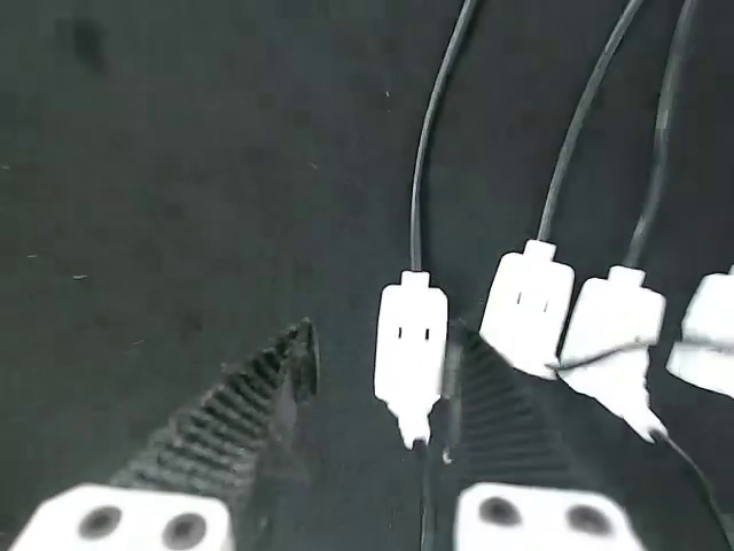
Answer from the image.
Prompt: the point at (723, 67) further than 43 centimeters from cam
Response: no

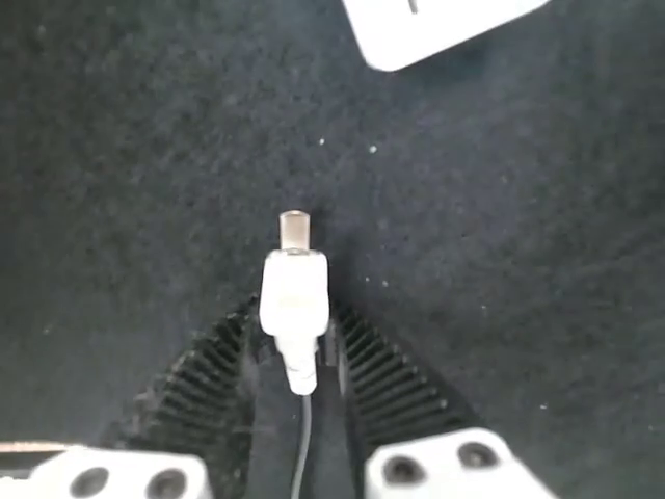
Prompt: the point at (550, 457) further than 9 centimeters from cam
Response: yes

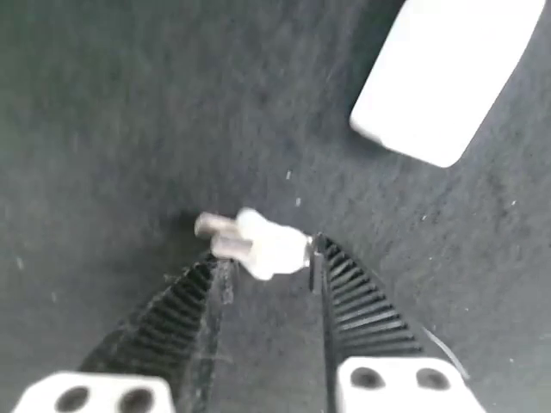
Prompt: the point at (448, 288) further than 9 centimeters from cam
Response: yes

